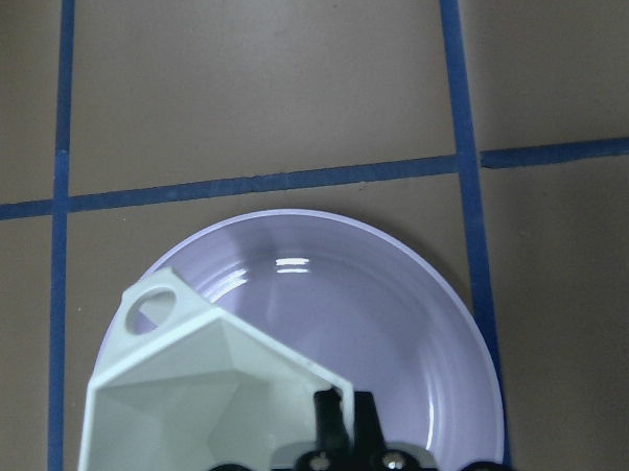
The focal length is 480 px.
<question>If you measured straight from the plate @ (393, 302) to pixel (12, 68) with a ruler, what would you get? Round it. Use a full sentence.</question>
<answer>Between the plate @ (393, 302) and pixel (12, 68), the distance is 29 cm.</answer>
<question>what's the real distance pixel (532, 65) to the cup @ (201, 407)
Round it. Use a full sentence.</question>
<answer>The segment joining pixel (532, 65) and the cup @ (201, 407) has a length of 23 cm.</answer>
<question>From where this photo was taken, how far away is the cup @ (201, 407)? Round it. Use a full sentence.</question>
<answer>The distance from the camera to the cup @ (201, 407) is 19 cm.</answer>
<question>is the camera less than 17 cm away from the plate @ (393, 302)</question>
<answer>No.</answer>
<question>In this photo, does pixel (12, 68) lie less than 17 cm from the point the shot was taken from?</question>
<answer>No.</answer>
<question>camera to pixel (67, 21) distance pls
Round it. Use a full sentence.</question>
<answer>Relative to the camera, pixel (67, 21) sits at a depth of 31 cm.</answer>
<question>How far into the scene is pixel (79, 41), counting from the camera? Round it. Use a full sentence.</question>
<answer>From the lens, pixel (79, 41) is about 31 cm away.</answer>
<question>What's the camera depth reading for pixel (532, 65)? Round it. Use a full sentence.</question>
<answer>Seen from the camera, pixel (532, 65) lies at a depth of 26 cm.</answer>
